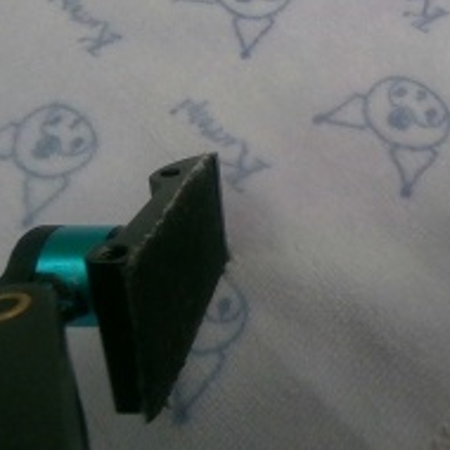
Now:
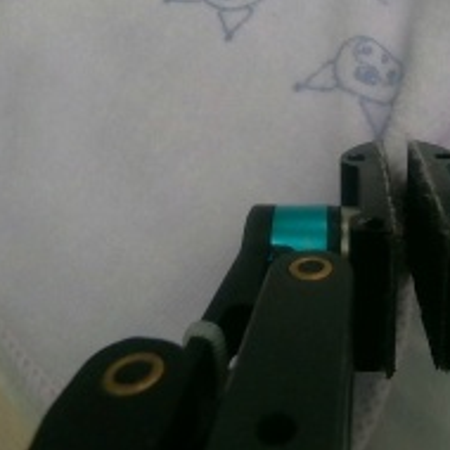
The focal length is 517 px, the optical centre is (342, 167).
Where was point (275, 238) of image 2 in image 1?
on the gripper
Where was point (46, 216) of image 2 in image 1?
out of view
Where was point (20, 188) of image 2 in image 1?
out of view
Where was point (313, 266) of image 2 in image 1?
on the gripper
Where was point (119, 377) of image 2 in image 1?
on the gripper
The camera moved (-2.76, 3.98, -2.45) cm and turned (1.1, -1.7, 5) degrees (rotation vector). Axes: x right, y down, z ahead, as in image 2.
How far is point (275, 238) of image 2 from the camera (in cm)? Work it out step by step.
In image 1: it moves with the camera, so can't triangulate
Depth ~ 7.9 cm
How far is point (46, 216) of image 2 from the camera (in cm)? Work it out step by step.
In image 1: out of view, so can't triangulate
Depth ~ 11.3 cm
